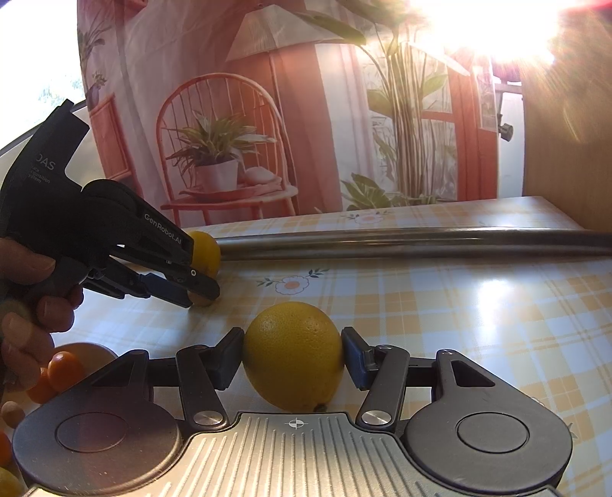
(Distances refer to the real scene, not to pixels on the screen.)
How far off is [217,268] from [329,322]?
7.07 inches

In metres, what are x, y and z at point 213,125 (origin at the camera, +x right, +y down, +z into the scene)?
(-0.210, -0.372, 0.667)

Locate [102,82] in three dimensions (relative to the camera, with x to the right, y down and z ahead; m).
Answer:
(-0.651, -0.634, 0.657)

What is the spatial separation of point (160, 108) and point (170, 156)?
157 millimetres

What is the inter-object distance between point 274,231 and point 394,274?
19.3 cm

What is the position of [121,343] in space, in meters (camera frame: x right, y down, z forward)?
(-0.163, 0.073, 0.229)

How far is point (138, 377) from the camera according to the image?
2.69 inches

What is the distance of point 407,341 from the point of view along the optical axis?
0.17 m

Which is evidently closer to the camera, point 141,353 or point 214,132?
point 141,353

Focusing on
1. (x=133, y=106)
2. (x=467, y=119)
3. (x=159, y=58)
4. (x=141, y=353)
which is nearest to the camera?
(x=141, y=353)

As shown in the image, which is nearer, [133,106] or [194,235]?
[194,235]

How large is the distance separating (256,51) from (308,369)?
0.69 meters

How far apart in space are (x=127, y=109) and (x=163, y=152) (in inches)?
8.56

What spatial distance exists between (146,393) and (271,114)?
2.228 feet

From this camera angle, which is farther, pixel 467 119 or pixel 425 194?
pixel 425 194

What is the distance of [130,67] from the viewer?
61.3cm

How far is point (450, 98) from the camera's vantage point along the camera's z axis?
1.509 feet

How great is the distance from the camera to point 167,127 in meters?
0.70

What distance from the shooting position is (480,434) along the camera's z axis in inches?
1.72

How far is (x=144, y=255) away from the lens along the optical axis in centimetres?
18.4

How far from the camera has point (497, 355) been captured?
0.14m

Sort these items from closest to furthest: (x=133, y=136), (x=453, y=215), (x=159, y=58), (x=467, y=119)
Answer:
1. (x=453, y=215)
2. (x=467, y=119)
3. (x=159, y=58)
4. (x=133, y=136)

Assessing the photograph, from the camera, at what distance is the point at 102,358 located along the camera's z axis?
0.587 feet
